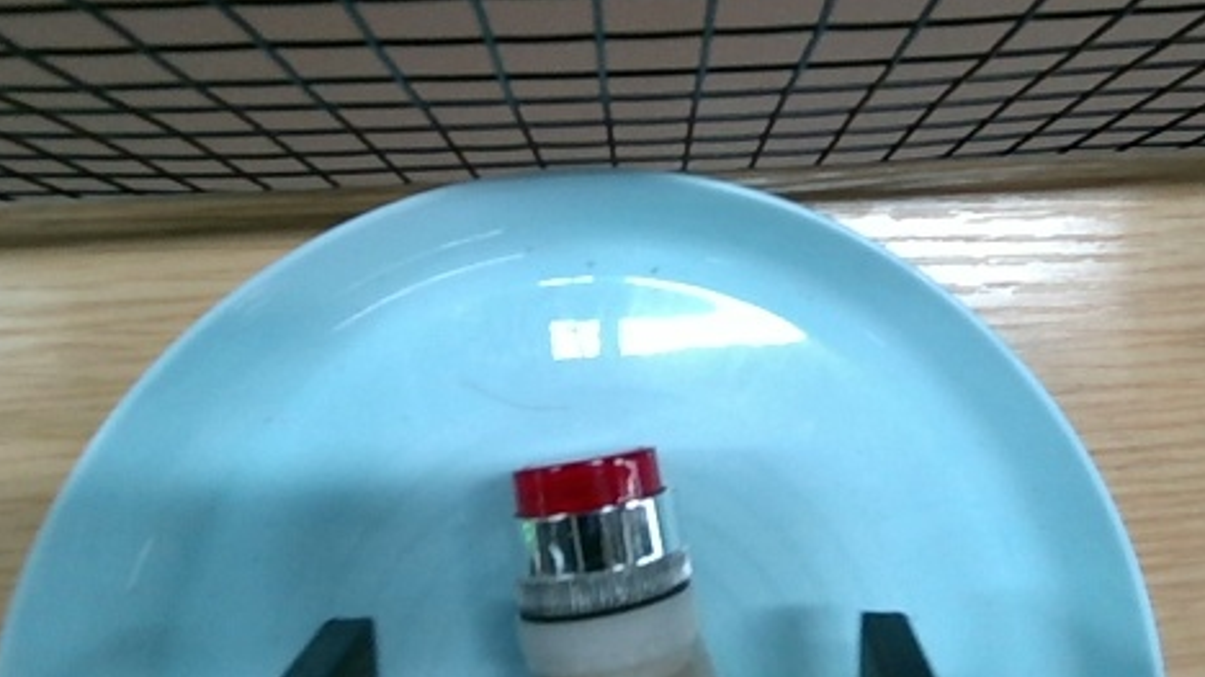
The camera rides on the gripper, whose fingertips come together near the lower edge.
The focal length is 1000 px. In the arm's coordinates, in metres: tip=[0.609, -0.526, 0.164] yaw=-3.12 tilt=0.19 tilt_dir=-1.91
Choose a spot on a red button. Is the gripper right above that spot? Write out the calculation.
Red button: at (596, 588)
Where the gripper would land: (620, 653)
Gap right in the image ≈ -0.004 m
Gap up in the image ≈ 0.014 m
Image right, in the arm's axes = (cos(yaw), sin(yaw)) = (cos(-3.12), sin(-3.12)) = (-1.000, -0.022)
Image up, in the arm's axes = (-sin(yaw), cos(yaw)) = (0.022, -1.000)
Move = gap right × image right + gap up × image up = -0.004 × (-1.000, -0.022) + 0.014 × (0.022, -1.000) = (0.004, -0.014) m
New position = tip + move = (0.609, -0.526) + (0.004, -0.014) = (0.613, -0.540) m
Length of the move = √(0.004² + (-0.014)²) = 0.015 m
Lined up (within 0.02 m)? 0.015 < 0.02, so yes
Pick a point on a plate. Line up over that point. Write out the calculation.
Plate: at (235, 423)
Where the gripper would land: (620, 653)
Gap right in the image ≈ -0.065 m
Gap up in the image ≈ 0.038 m
Image right, in the arm's axes = (cos(yaw), sin(yaw)) = (cos(-3.12), sin(-3.12)) = (-1.000, -0.022)
Image up, in the arm's axes = (-sin(yaw), cos(yaw)) = (0.022, -1.000)
Move = gap right × image right + gap up × image up = -0.065 × (-1.000, -0.022) + 0.038 × (0.022, -1.000) = (0.066, -0.037) m
New position = tip + move = (0.609, -0.526) + (0.066, -0.037) = (0.675, -0.563) m
Length of the move = √(0.066² + (-0.037)²) = 0.076 m
Lined up already (within 0.02 m)? 0.076 ≥ 0.02, so no
